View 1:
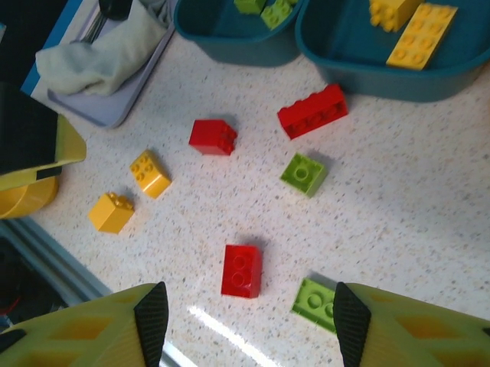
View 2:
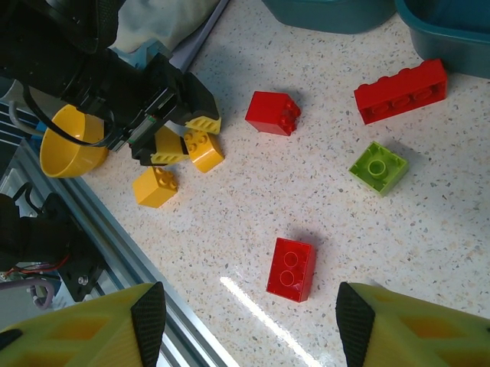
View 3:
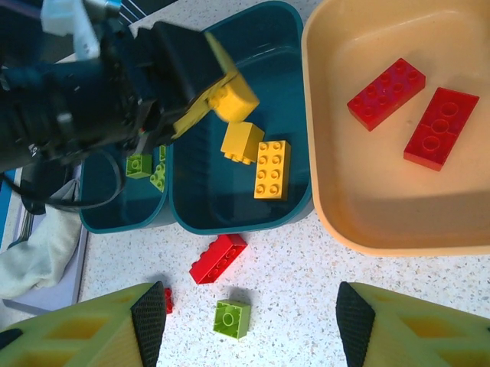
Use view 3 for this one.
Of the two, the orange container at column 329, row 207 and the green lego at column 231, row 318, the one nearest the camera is the orange container.
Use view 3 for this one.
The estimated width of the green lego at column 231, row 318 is 0.037 meters.
